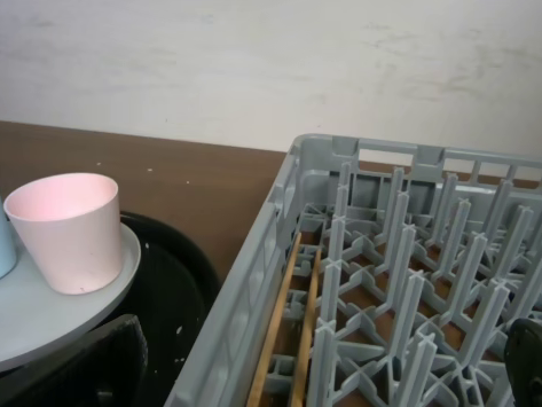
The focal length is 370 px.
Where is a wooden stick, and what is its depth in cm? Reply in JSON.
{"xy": [260, 374], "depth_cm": 24.8}
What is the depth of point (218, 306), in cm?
19.3
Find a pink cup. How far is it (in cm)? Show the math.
Pixel: (62, 208)
Opposite edges: (59, 175), (67, 294)
Size in pixels = √((67 − 59)² + (294 − 175)²) = 119 px
Physical size ≈ 10.1 cm
Distance from the camera = focal length × physical size / size in pixels = 370 × 10.1 / 119 = 31.4 cm
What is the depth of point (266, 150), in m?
0.633
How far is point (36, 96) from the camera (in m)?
0.643
